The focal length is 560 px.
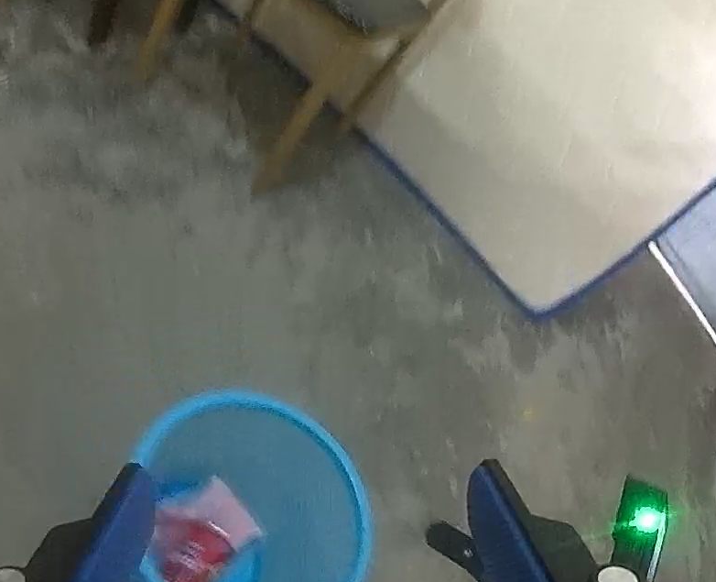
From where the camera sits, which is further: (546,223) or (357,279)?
(546,223)

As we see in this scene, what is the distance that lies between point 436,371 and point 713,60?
0.866m

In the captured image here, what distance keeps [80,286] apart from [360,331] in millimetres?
481

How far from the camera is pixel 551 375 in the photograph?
4.148 feet

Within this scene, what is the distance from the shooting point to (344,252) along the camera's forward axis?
43.02 inches

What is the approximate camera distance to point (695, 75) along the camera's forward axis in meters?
0.945

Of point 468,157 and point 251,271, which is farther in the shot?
point 468,157

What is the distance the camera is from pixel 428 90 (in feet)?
4.058

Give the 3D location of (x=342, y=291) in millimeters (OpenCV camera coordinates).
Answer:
(-27, 0, 1028)

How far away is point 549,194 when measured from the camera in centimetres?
120.6

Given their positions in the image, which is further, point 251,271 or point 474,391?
point 474,391

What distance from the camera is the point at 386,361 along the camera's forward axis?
0.987m

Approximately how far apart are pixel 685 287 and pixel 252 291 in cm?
210.1

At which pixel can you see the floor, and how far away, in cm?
(37, 299), 68.5 cm

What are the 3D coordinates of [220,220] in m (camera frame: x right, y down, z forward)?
(-0.238, -0.125, 0.958)

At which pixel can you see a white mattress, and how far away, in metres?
(632, 51), 0.991 metres

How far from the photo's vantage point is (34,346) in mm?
647

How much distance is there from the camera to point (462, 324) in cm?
117.6

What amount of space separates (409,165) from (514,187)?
25.9cm
